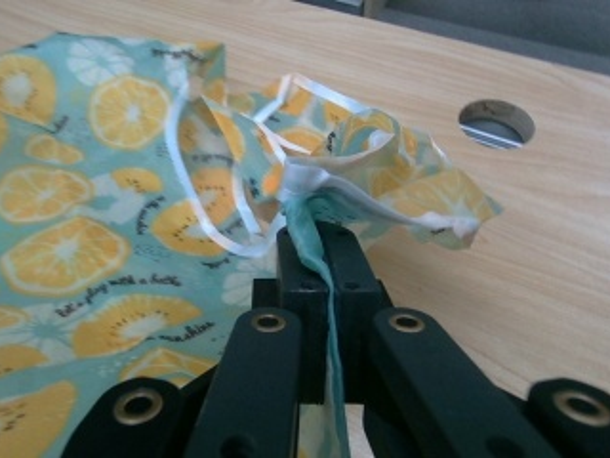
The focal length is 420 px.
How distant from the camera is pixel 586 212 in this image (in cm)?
25.3

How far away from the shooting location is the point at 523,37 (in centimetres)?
133.7

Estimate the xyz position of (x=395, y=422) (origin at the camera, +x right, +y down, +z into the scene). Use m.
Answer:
(0.014, 0.030, 0.064)

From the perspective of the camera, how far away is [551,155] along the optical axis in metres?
0.278

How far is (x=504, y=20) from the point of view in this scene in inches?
54.79

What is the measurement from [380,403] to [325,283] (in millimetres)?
24

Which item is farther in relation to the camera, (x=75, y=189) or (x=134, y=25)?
(x=134, y=25)

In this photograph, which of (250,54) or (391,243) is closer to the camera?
(391,243)

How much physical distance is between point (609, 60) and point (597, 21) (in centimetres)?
19.0

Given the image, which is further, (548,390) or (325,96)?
(325,96)

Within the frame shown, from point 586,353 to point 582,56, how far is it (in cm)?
139.1

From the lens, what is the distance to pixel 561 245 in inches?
9.49

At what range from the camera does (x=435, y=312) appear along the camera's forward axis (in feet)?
0.722

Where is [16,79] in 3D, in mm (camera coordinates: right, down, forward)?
(-189, -98, 257)

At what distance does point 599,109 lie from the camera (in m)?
0.301

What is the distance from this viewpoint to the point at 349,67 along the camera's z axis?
0.337 metres

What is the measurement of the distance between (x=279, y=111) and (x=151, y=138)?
0.297ft

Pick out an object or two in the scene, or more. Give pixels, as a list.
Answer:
- fabric (311,229)
